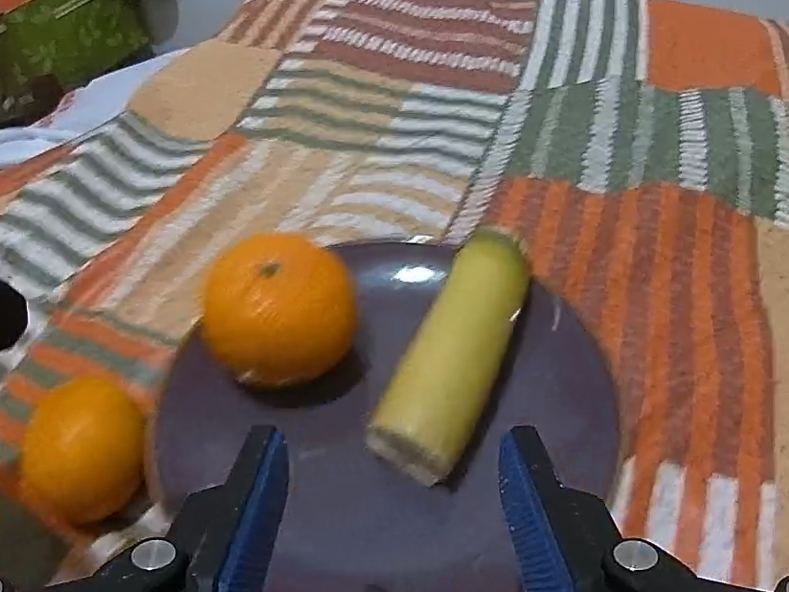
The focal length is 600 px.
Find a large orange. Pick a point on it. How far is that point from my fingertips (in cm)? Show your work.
Where the fingertips would meet: pixel (394, 463), depth ≈ 12.9 cm
Large orange: pixel (281, 310), depth ≈ 22.9 cm
Forward = object depth − fingertip depth = 22.9 − 12.9 = 10.0 cm
Right of the fingertips ≈ -4.3 cm
Down from the fingertips ≈ -3.2 cm
Total distance = √(forward² + right² + down²) = √(10.0² + (-4.3)² + (-3.2)²) = 11.3 cm
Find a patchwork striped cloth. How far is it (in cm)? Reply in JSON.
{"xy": [690, 172], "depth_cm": 32.3}
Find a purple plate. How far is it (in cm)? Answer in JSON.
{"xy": [382, 557], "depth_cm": 20.4}
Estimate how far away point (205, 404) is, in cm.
24.9
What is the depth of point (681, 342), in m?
0.257
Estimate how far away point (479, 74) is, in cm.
46.1
